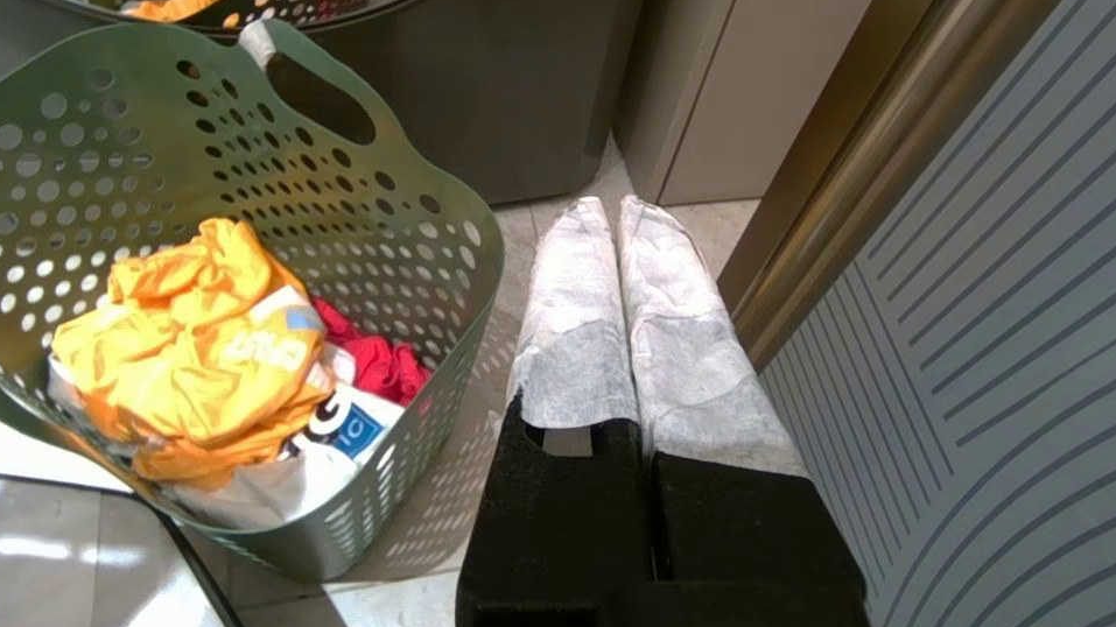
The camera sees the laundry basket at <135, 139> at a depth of 64.2 centimetres.
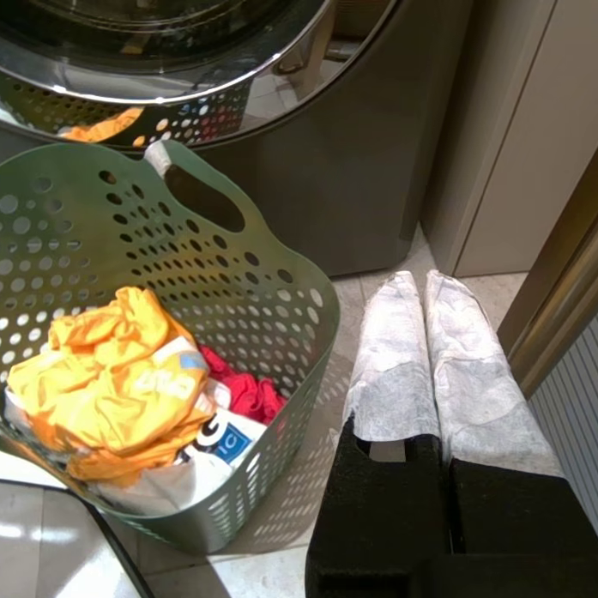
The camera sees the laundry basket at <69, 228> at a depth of 64.2 centimetres.
